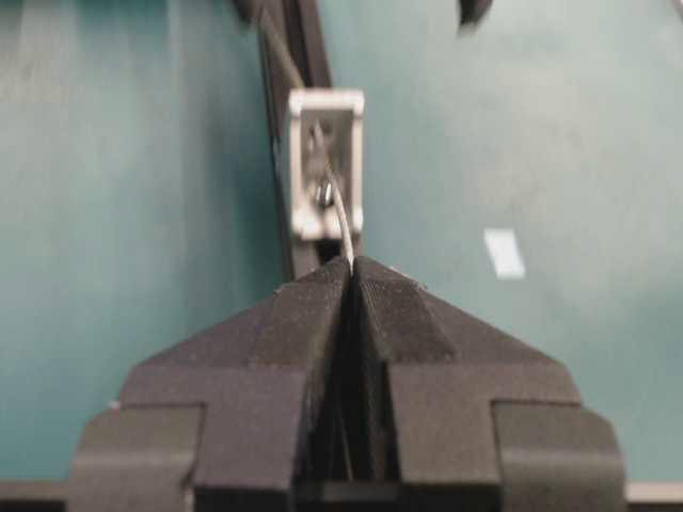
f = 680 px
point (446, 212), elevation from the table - 0.0 centimeters
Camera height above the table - 18.0 centimeters
